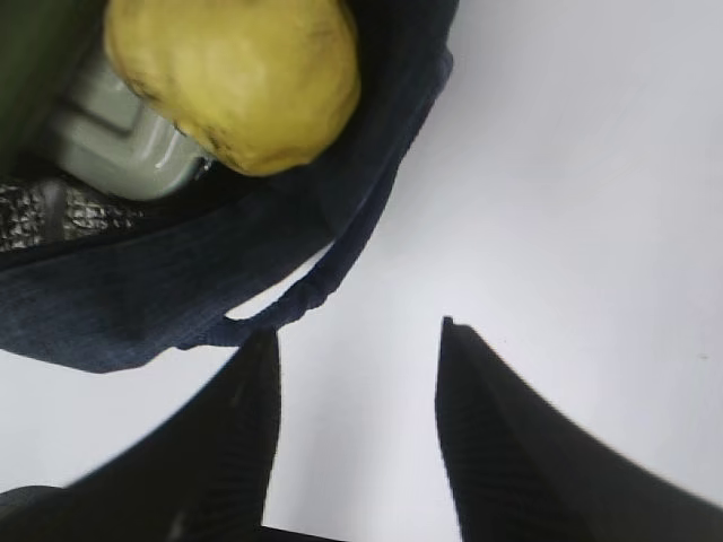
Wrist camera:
> For my depth test, please say which of the pear located at (236, 80) and the point at (318, 175) is the farther object.
The point at (318, 175).
> Looking at this photo, would you say the point at (671, 411) is nearer to the camera than the point at (232, 23)?
No.
> Going by depth from the camera, is the point at (202, 494) the nearer one relative to the point at (7, 419)?
Yes.
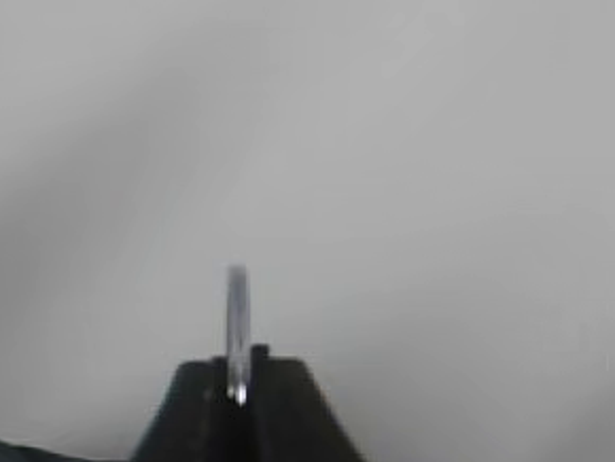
> For my depth test, please say which of the point at (359, 352) and the point at (397, 37) is the farther object.
The point at (397, 37).
> Looking at this photo, would you say the point at (204, 9) is nearer to the camera than the point at (329, 249)?
No.
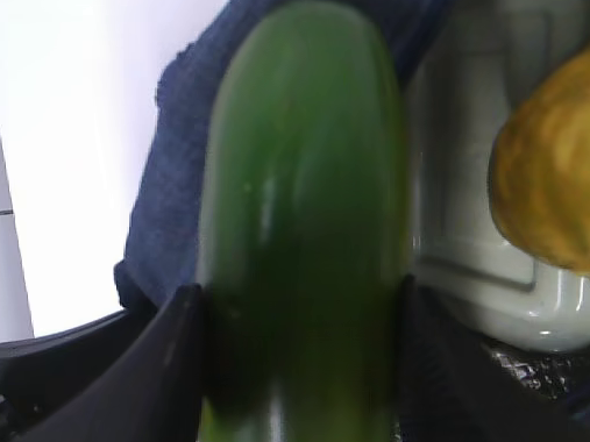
> For my depth test, please say which of the point at (47, 6) and the lunch box located at (463, 180) is the farther object.
The point at (47, 6).
> Looking at this photo, would you say the point at (57, 329) is nearer to the camera than the point at (383, 296)?
No.
